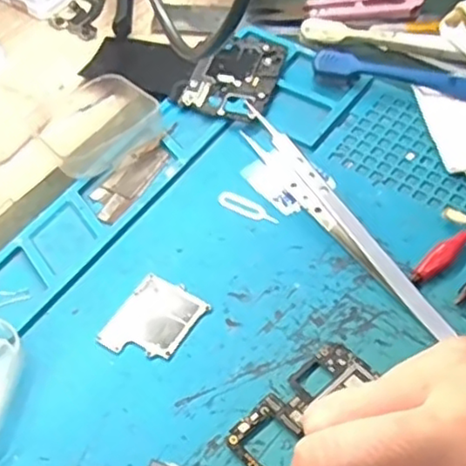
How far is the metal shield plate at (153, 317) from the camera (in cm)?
30.0
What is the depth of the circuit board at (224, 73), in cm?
38.3
